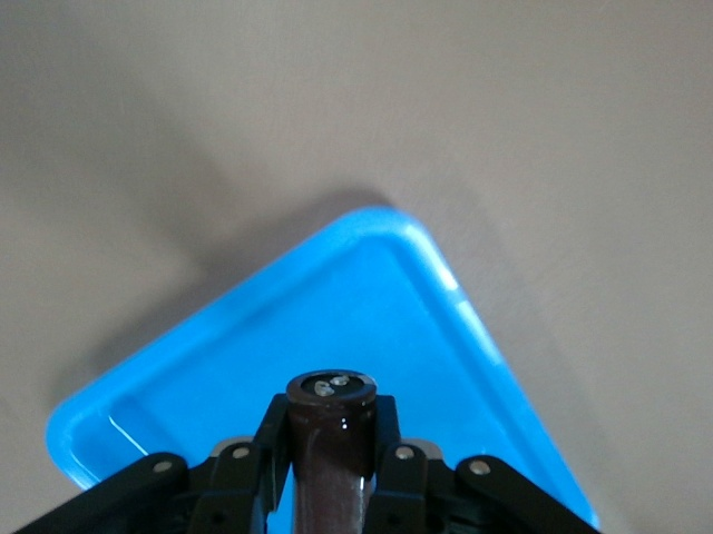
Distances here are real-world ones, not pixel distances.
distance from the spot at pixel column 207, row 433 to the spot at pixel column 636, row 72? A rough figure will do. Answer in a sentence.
The straight-line distance between the spot at pixel column 207, row 433 and the spot at pixel column 636, row 72 is 35 cm.

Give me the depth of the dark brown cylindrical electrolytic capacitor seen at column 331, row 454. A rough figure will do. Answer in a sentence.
Seen from the camera, the dark brown cylindrical electrolytic capacitor seen at column 331, row 454 lies at a depth of 13 cm.

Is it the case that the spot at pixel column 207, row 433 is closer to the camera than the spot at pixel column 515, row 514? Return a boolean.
false

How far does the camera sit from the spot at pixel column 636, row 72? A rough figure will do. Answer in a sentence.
The photo places the spot at pixel column 636, row 72 at a depth of 25 cm.

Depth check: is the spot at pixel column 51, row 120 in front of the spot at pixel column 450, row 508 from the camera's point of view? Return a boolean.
false

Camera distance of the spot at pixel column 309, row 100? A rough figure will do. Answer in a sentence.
Relative to the camera, the spot at pixel column 309, row 100 sits at a depth of 24 cm.

